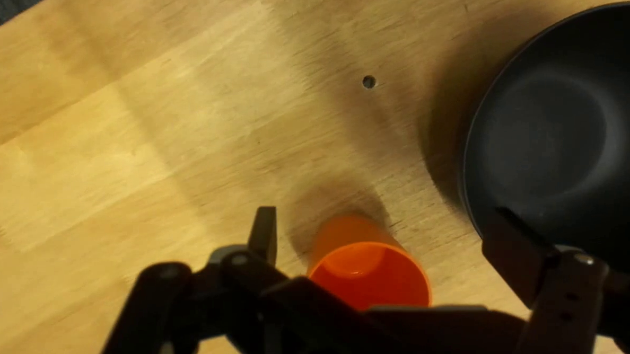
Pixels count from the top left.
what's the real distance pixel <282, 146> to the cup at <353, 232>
8.7 centimetres
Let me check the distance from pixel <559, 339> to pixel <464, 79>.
23.5 centimetres
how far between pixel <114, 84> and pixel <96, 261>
14.2 centimetres
